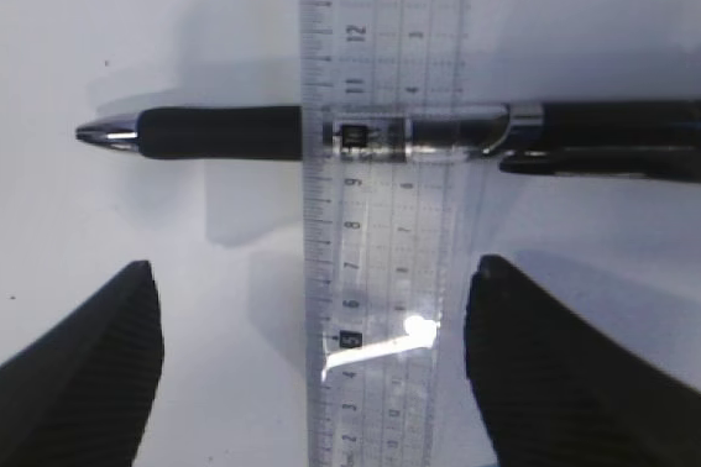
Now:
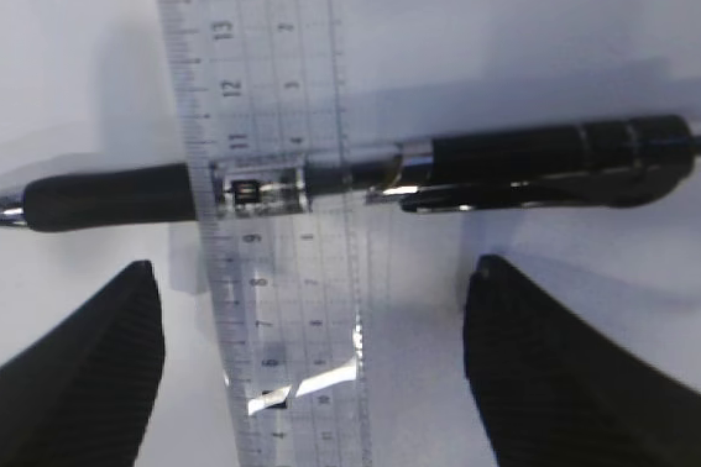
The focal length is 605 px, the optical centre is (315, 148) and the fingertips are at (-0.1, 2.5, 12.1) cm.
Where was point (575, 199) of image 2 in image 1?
[679, 175]
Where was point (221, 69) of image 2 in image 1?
[350, 14]
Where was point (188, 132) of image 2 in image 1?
[307, 74]
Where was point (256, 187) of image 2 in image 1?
[364, 132]
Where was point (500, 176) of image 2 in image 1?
[607, 144]
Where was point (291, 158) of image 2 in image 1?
[402, 108]
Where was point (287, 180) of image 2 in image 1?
[395, 129]
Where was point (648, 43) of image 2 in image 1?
out of view
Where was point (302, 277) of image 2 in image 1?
[396, 224]
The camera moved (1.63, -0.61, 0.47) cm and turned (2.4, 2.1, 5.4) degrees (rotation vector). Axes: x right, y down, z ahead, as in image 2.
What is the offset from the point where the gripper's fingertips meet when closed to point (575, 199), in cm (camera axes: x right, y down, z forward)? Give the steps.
Match in image 1: (679, 175)
Lens distortion: small
With the camera's turn undone = (679, 175) rotated by (-2.4, -2.1, -5.4) degrees = (652, 167)
Parallax in x = 652 - 575 = 77 px
Pixels from centre = 652 - 315 = 337 px
Depth = (focal length · move right - pixels from centre · move ahead) / parallax = (605 · 1.63 - 337 · 0.47) / 77 = (986.15 - 158.39) / 77 = 827.76 / 77 = 10.8 cm
Right of the camera = (x - centre x) · depth / focal length = (575 - 315) · 10.8 / 605 = 4.6 cm
Down from the camera = (y - centre y) · depth / focal length = (199 - 148) · 10.8 / 605 = 0.9 cm
From the fingertips = (right, down, depth) - fingertips = (4.6, 0.9, 10.8) - (-0.1, 2.5, 12.1) = (4.7, -1.6, -1.3) cm
Between the fingers? no
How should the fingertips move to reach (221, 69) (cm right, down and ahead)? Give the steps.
Match in image 1: (350, 14)
Lens distortion: small
With the camera's turn undone = (350, 14) rotated by (-2.4, -2.1, -5.4) degrees = (316, 39)
Parallax in x = 316 - 221 = 95 px
Pixels from centre = 316 - 315 = 1 px
Depth = (focal length · move right - pixels from centre · move ahead) / parallax = (605 · 1.63 - 1 · 0.47) / 95 = (986.15 - 0.47) / 95 = 985.68 / 95 = 10.4 cm
Right of the camera = (x - centre x) · depth / focal length = (221 - 315) · 10.4 / 605 = -1.6 cm
Down from the camera = (y - centre y) · depth / focal length = (69 - 148) · 10.4 / 605 = -1.4 cm
From the fingertips = (right, down, depth) - fingertips = (-1.6, -1.4, 10.4) - (-0.1, 2.5, 12.1) = (-1.5, -3.9, -1.7) cm
Between the fingers? no
